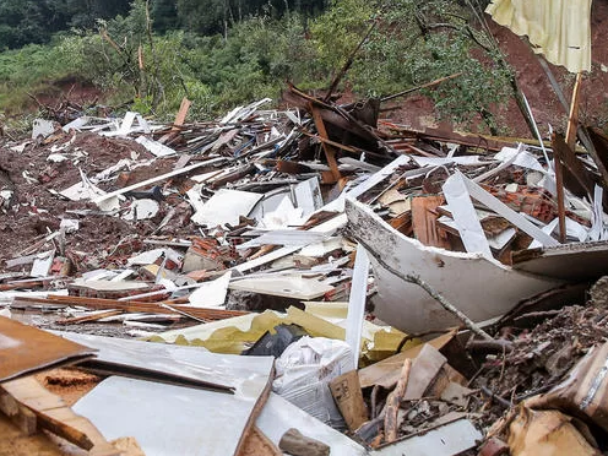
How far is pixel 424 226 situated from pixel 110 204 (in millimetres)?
6069

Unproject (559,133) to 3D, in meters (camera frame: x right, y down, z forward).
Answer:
(1.67, -0.64, 5.71)

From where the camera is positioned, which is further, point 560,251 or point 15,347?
point 560,251

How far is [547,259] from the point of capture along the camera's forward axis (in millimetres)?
3954

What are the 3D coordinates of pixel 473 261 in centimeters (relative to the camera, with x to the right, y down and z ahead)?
(79, 16, 402)

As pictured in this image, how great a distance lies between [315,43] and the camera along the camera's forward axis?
94.5 ft

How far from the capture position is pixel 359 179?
912 centimetres

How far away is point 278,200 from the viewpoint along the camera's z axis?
9584 millimetres

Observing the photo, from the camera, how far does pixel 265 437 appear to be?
2681 millimetres

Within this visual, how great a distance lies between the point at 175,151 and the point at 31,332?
36.2ft

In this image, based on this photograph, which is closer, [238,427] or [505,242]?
[238,427]

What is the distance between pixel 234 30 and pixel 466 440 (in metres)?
34.7

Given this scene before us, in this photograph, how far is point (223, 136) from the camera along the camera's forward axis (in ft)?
42.5

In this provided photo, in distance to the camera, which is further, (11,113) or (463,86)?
(11,113)

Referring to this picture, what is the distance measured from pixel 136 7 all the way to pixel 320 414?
31.3m

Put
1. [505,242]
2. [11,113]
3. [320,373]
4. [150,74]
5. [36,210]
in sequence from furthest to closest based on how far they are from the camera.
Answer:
[11,113] > [150,74] > [36,210] > [505,242] > [320,373]

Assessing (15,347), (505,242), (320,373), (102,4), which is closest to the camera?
(15,347)

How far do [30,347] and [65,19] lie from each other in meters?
54.3

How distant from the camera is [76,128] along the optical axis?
53.6ft

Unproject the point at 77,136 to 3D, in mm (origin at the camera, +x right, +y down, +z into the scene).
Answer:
(-4255, -1720, 14931)

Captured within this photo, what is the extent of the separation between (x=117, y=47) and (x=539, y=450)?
22.5 metres

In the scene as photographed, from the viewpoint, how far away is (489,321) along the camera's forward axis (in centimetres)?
412

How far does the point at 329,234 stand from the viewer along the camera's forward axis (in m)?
7.77
